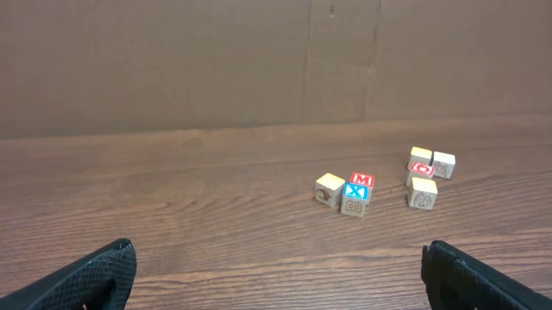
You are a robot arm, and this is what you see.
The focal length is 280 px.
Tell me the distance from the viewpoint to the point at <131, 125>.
60.2 cm
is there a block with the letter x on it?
yes, there is
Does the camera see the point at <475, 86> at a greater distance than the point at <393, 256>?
yes
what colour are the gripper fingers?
black
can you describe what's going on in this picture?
a handful of small blocks sit in two loose clusters on a brown wood-look surface, with a plain brownish backdrop behind it. some blocks have letters or patterns on their faces. two dark gripper fingers poke in from the bottom corners.
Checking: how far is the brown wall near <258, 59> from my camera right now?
57.2 cm
